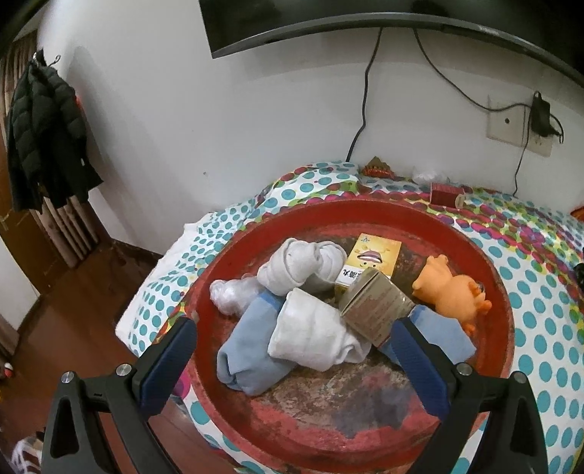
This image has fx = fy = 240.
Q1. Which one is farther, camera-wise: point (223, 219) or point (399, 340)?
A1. point (223, 219)

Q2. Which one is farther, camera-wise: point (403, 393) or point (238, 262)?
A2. point (238, 262)

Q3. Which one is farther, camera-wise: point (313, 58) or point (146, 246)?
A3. point (146, 246)

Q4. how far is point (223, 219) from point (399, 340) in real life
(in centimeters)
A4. about 62.8 centimeters

